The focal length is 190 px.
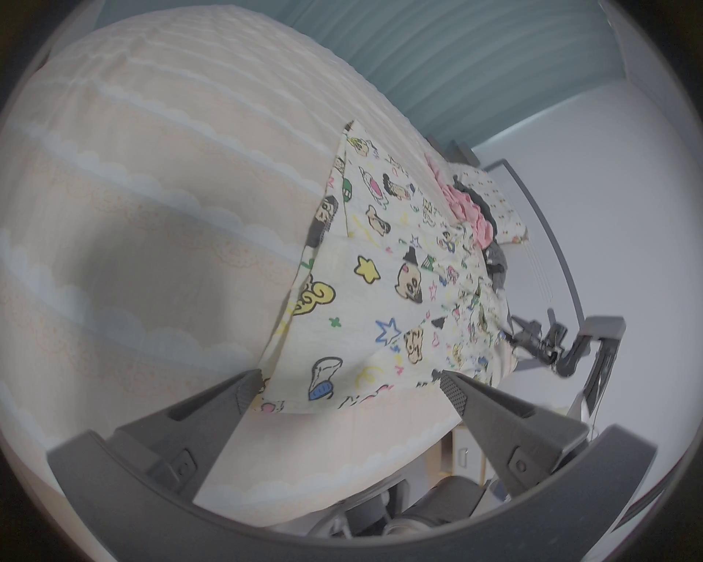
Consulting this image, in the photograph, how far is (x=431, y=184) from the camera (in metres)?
0.53

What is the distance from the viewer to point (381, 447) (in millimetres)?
128

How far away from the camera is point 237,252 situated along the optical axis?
0.10 metres

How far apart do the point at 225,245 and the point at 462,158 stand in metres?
1.90

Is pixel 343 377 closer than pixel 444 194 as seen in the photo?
Yes

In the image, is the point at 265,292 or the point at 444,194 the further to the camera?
the point at 444,194

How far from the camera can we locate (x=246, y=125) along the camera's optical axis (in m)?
0.13

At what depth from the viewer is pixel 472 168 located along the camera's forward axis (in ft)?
3.62

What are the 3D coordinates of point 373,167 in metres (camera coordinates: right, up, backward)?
(0.033, 0.172, -0.260)

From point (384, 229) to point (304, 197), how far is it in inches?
3.86

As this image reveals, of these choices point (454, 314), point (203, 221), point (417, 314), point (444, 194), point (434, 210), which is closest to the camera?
point (203, 221)

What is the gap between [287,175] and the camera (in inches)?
5.90

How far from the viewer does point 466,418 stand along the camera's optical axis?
0.07m

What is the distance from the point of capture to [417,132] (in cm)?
95.8

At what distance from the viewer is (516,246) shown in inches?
37.55

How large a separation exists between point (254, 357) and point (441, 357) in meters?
0.23

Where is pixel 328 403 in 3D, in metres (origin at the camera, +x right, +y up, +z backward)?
(-0.014, -0.076, -0.105)

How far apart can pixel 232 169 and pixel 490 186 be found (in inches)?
62.29

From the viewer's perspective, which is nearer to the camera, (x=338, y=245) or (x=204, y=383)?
(x=204, y=383)

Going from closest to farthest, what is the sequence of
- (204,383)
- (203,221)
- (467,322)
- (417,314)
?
(204,383), (203,221), (417,314), (467,322)

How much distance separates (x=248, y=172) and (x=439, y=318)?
27.4 cm

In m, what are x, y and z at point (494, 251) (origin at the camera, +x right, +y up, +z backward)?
(0.704, 0.147, -0.789)

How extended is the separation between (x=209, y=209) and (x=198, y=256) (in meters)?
0.03
